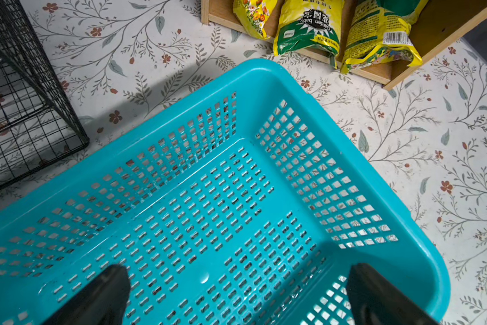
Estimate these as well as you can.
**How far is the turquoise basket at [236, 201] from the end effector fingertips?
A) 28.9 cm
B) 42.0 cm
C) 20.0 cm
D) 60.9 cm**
C)

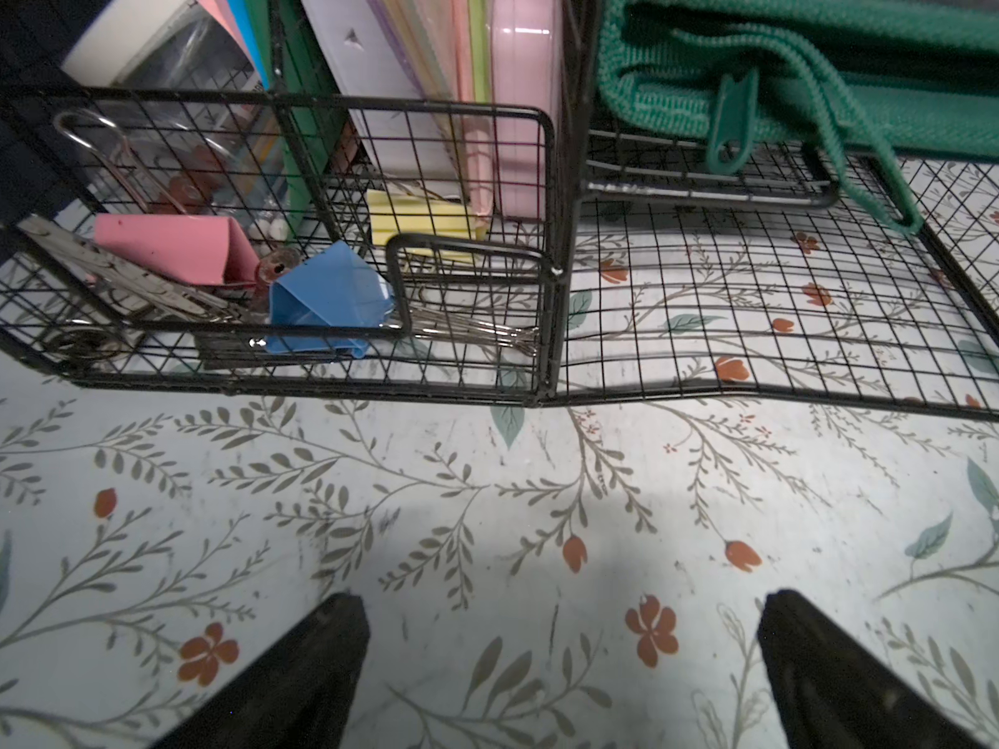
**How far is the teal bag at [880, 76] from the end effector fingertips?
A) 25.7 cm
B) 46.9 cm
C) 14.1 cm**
C)

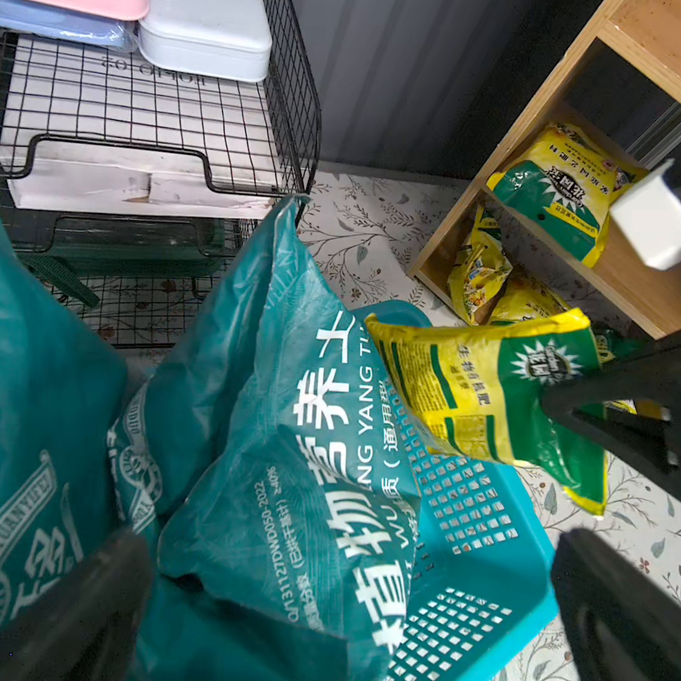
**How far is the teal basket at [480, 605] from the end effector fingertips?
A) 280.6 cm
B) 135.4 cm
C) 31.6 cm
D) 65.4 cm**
C)

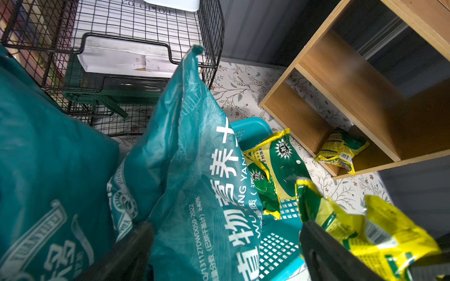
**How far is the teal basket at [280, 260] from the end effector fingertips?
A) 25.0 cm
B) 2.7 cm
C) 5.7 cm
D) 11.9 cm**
A)

